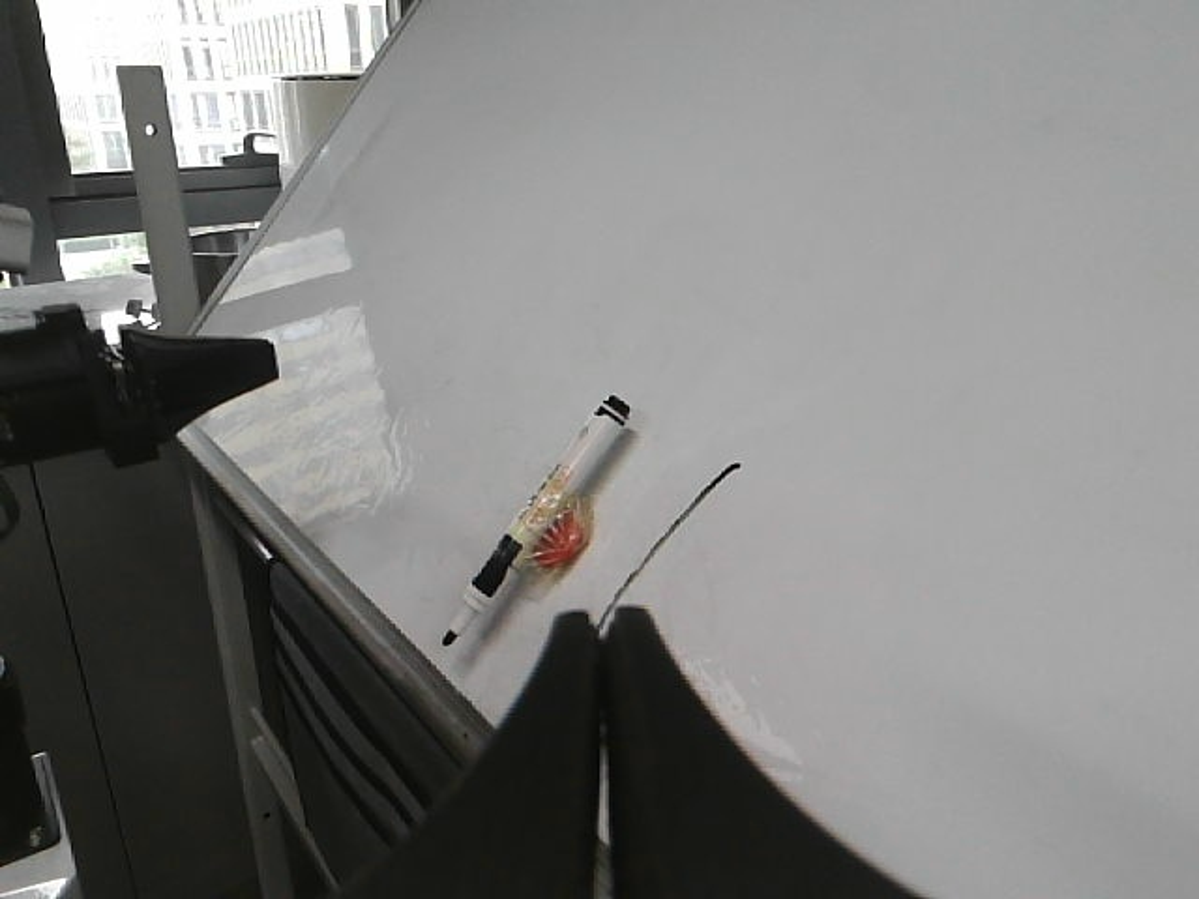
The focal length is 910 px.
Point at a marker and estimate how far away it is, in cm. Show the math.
Location: (589, 448)
Opposite edges: (443, 645), (623, 403)
Span in the image = √((623 − 443)² + (645 − 403)²) = 302 px
True span ≈ 14.7 cm
Depth = focal length × true span ÷ span in the image = 910 × 14.7 ÷ 302 = 44.3 cm
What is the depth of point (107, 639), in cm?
110.2
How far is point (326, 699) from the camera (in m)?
0.586
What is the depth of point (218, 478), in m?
0.724
